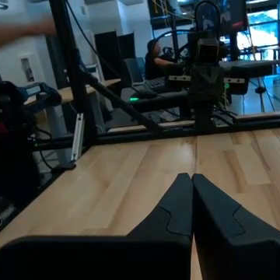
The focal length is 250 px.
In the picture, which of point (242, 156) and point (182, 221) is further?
point (242, 156)

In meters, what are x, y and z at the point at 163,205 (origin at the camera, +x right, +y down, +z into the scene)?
(0.007, 0.019, 0.075)

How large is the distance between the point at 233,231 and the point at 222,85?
0.54 m

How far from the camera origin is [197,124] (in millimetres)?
742

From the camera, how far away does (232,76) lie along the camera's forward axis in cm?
56.2

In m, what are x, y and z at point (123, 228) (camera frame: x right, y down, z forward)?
(-0.023, 0.137, 0.396)

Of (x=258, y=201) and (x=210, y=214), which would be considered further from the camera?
(x=258, y=201)

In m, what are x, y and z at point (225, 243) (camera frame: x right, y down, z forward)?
(0.020, 0.025, 0.058)

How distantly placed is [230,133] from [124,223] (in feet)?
1.48

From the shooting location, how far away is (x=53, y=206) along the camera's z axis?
50.5cm

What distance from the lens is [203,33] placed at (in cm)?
58.6

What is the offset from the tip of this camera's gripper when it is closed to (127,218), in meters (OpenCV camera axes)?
(-0.041, 0.110, 0.314)

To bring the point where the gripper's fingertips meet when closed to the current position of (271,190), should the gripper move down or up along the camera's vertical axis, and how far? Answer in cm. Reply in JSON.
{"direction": "down", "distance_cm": 6.7}

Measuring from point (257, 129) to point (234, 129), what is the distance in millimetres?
66

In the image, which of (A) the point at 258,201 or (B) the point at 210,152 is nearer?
(A) the point at 258,201

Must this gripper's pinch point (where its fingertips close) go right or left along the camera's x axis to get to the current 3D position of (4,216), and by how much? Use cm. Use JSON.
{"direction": "left", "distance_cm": 26.1}

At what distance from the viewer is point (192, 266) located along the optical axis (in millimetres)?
300

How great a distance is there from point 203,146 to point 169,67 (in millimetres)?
225

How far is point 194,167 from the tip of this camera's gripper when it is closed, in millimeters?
457

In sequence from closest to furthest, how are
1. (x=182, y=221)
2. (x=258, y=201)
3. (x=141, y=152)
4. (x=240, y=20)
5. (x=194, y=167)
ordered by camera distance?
1. (x=182, y=221)
2. (x=258, y=201)
3. (x=194, y=167)
4. (x=141, y=152)
5. (x=240, y=20)

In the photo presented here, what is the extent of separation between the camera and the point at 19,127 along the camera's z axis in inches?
33.95

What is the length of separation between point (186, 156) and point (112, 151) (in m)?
0.23

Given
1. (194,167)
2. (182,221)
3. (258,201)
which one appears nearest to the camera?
(182,221)

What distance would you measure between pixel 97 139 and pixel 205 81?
1.397ft

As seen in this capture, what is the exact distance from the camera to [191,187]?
89 millimetres

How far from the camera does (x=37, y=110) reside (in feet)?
2.88

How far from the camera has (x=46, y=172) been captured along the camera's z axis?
27.85 inches
